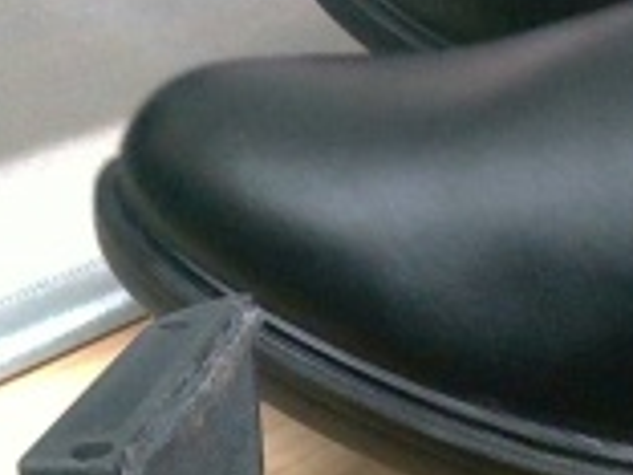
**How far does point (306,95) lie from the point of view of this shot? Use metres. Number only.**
0.196

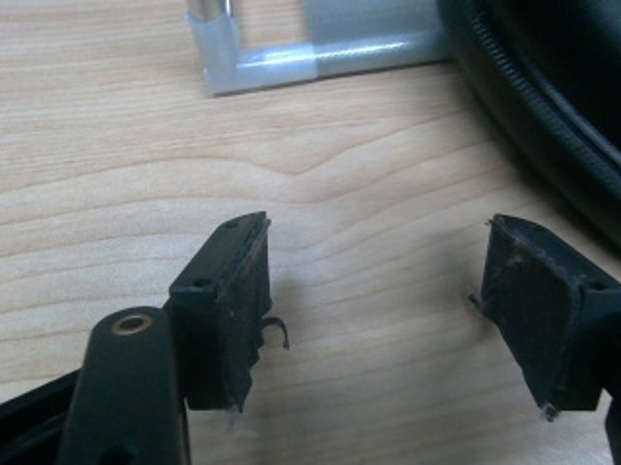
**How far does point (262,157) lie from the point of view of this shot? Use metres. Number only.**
0.169

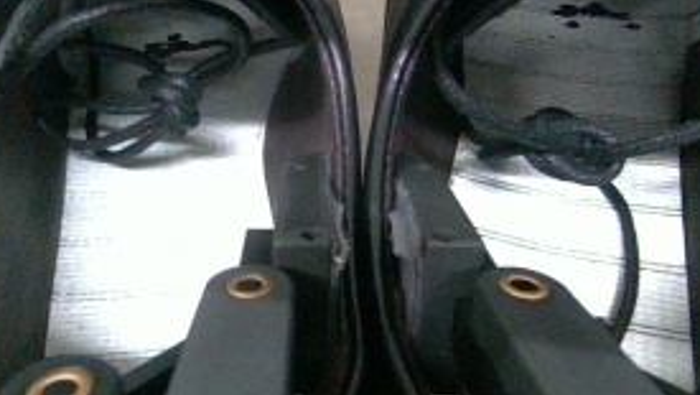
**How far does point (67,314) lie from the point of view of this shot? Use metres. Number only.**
0.197

